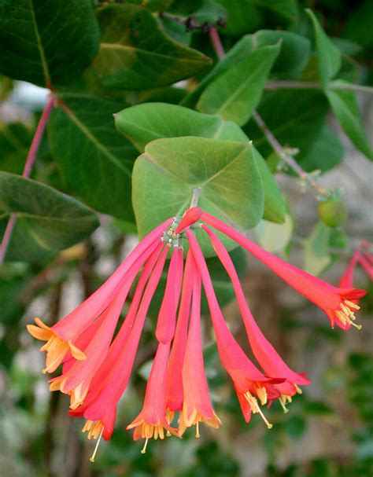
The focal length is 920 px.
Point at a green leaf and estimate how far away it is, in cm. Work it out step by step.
Position in the image: (194, 125)
Endpoints: (127, 108), (284, 202)
Apparent size = sqrt((284 - 127)^2 + (202 - 108)^2) = 183 px
True size ≈ 4.5 cm
Distance = focal length * true size / apparent size = 920 * 4.5 / 183 = 22.6 cm
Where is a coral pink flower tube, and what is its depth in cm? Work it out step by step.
Position in the image: (121, 368)
Endpoints: (96, 420), (167, 247)
Apparent size = sqrt((167 - 96)^2 + (420 - 247)^2) = 187 px
True size ≈ 4.2 cm
Distance = focal length * true size / apparent size = 920 * 4.2 / 187 = 20.7 cm
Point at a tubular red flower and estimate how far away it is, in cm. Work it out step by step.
Position in the image: (231, 348)
Endpoints: (186, 230), (271, 427)
Apparent size = sqrt((271 - 186)^2 + (427 - 230)^2) = 215 px
True size ≈ 4.8 cm
Distance = focal length * true size / apparent size = 920 * 4.8 / 215 = 20.5 cm
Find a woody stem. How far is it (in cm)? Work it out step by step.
Position in the image: (268, 131)
Endpoints: (210, 31), (319, 194)
Apparent size = sqrt((319 - 210)^2 + (194 - 31)^2) = 196 px
True size ≈ 5.9 cm
Distance = focal length * true size / apparent size = 920 * 5.9 / 196 = 27.7 cm
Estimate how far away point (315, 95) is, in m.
0.300
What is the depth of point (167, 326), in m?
0.208
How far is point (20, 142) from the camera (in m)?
0.345
